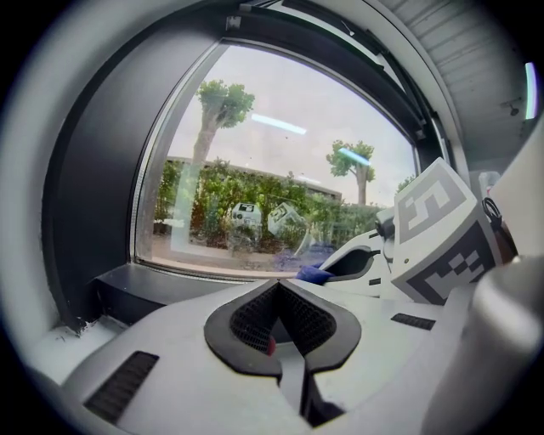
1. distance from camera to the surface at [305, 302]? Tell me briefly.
7.1 cm from the camera.
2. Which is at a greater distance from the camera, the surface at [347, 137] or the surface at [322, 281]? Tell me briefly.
The surface at [347, 137] is farther.
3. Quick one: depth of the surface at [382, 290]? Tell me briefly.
The surface at [382, 290] sits about 7.8 cm away.
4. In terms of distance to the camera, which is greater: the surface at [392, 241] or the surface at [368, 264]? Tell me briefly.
I think the surface at [368, 264].
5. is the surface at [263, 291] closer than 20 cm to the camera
Yes
